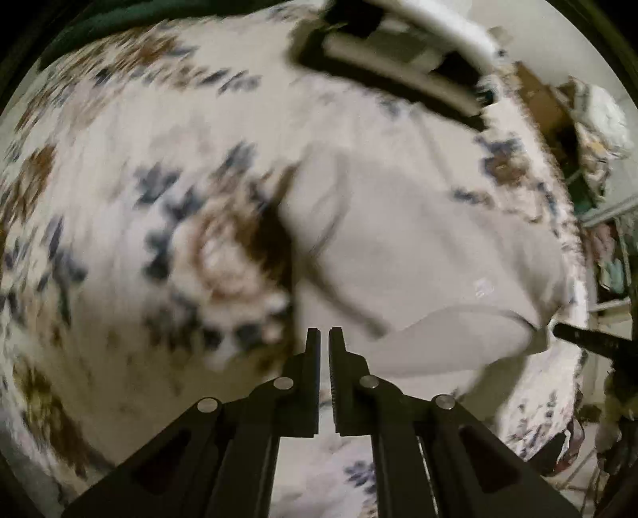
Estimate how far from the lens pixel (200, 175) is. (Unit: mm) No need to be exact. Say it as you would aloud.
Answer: one hundred ninety millimetres
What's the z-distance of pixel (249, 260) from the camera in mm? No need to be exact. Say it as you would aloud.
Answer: one hundred eighty-three millimetres
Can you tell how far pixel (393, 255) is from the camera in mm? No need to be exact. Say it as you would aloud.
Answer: one hundred eighty-seven millimetres
